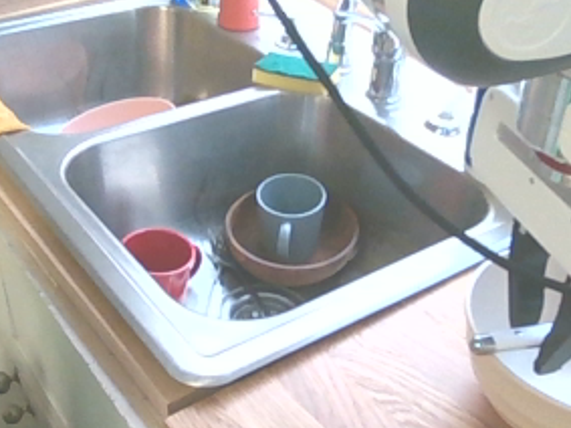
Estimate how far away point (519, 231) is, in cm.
52.4
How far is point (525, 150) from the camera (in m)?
0.493
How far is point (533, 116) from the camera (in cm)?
42.8
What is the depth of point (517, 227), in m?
0.526
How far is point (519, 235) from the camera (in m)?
0.525
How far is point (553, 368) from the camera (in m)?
0.515
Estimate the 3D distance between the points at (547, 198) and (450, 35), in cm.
17.5
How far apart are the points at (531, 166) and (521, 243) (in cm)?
6.2
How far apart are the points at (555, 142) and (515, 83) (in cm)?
8.9
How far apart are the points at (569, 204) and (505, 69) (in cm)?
13.8
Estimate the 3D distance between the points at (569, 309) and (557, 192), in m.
0.075
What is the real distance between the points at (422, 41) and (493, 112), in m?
0.188
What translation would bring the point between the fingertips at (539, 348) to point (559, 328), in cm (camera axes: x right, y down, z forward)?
-0.7, -2.0, -4.9
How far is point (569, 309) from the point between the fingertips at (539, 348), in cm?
7.2
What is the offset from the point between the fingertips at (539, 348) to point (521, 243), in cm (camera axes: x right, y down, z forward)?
-2.1, -7.3, -2.2
